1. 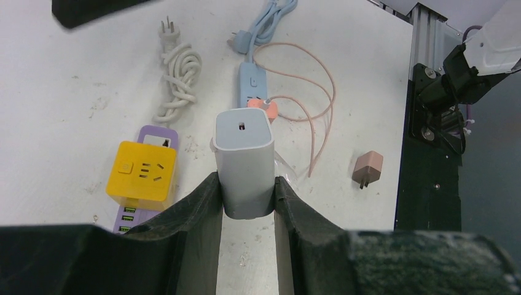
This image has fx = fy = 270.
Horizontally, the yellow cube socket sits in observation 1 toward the left.
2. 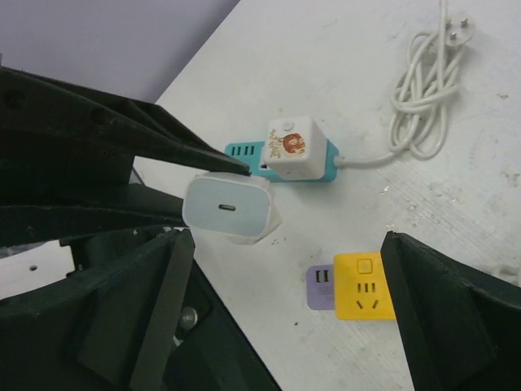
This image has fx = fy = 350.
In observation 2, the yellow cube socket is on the right.
